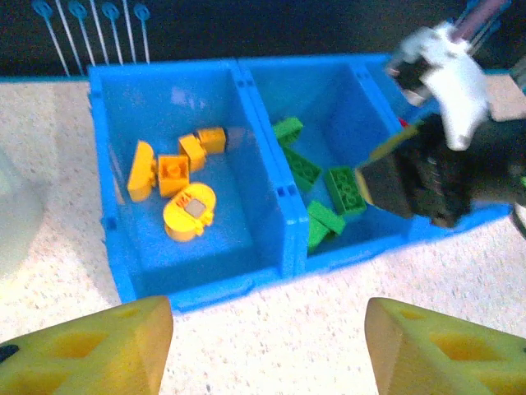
From the fingertips, the distance to the yellow-orange plastic bricks comes to 0.29m.
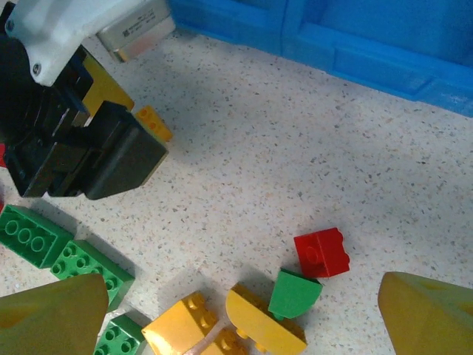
From the fingertips, the distance to the red brick located at (321, 252) comes to 0.12m.
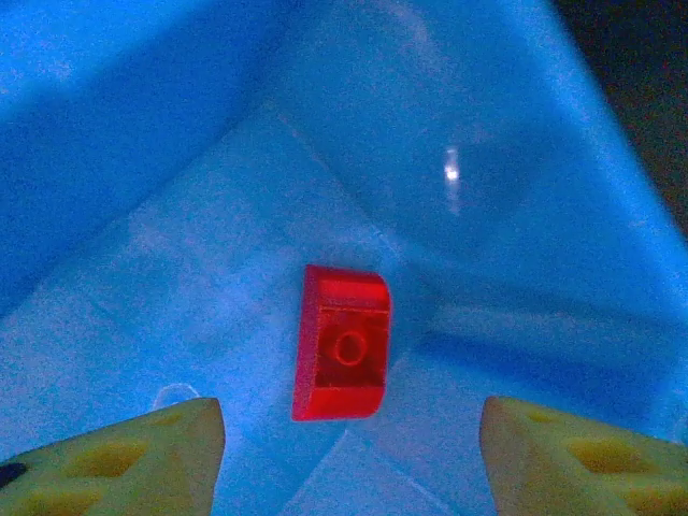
From the fingertips, the distance to the red brick located at (342, 355) comes to 0.07m.
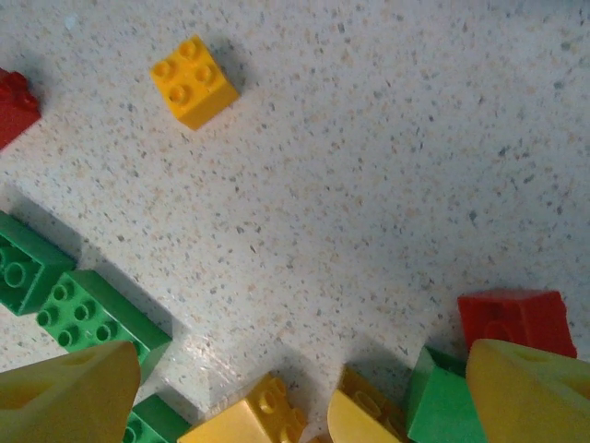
From the fingertips, the distance to the yellow square brick located at (194, 78) comes to 0.14m.
